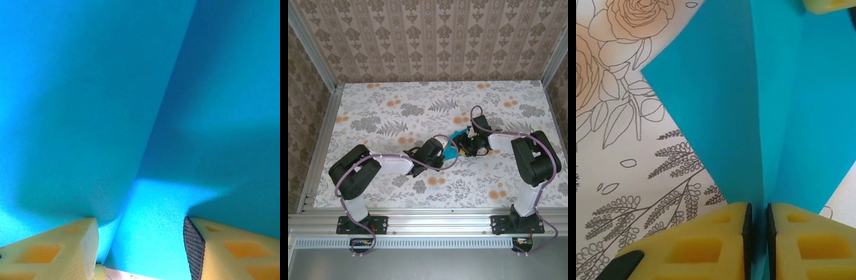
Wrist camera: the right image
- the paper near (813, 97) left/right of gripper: Right.
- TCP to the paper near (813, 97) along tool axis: 1.3 inches.
